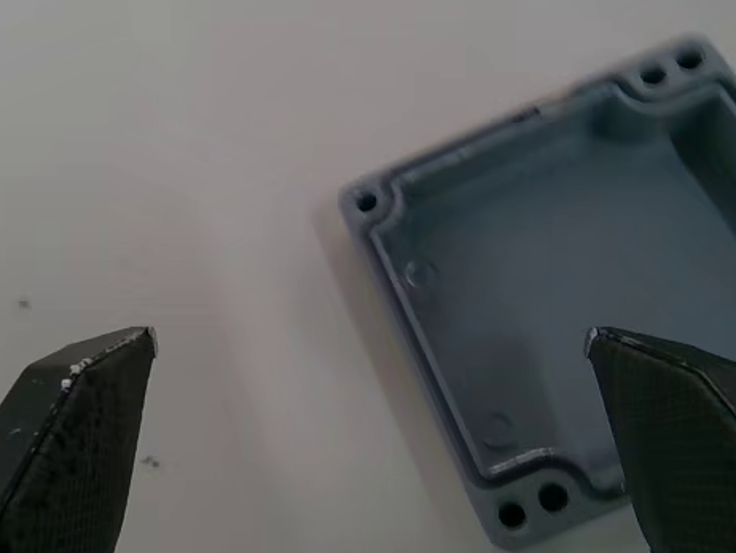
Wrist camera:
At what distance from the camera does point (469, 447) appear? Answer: approximately 116 mm
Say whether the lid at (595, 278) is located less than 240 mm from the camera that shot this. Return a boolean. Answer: true
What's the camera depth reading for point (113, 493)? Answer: approximately 75 mm
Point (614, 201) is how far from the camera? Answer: approximately 136 mm
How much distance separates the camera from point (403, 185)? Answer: approximately 132 mm
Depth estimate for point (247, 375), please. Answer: approximately 137 mm
